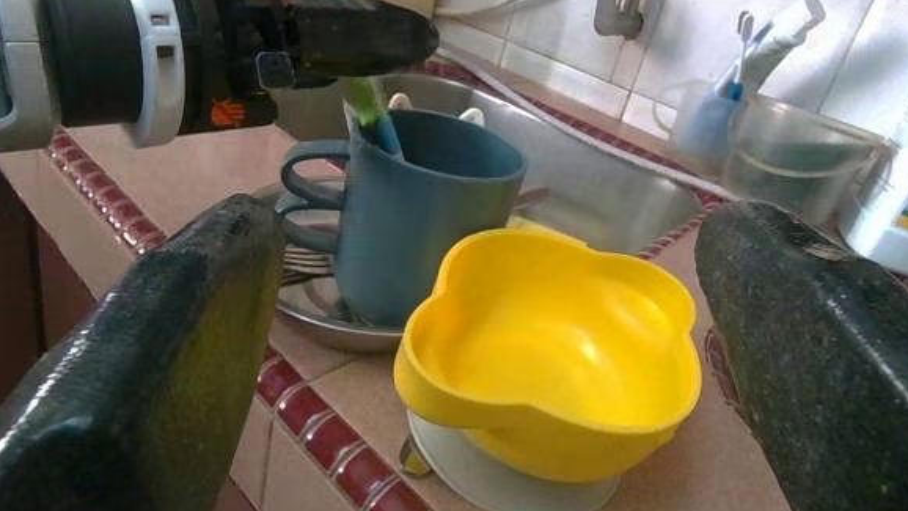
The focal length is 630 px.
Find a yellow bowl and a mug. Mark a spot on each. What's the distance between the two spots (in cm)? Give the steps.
Yellow bowl: pixel (553, 348), depth ≈ 28.3 cm
Mug: pixel (418, 208), depth ≈ 27.1 cm
Offset across the image ≈ 8.7 cm
Depth offset = 28.3 − 27.1 = 1.2 cm
Distance = √(offset across the image² + depth offset²) = √(8.7² + 1.2²) = 8.8 cm
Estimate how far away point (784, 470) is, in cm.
7.5
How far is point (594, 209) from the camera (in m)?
0.704
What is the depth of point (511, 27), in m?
0.842
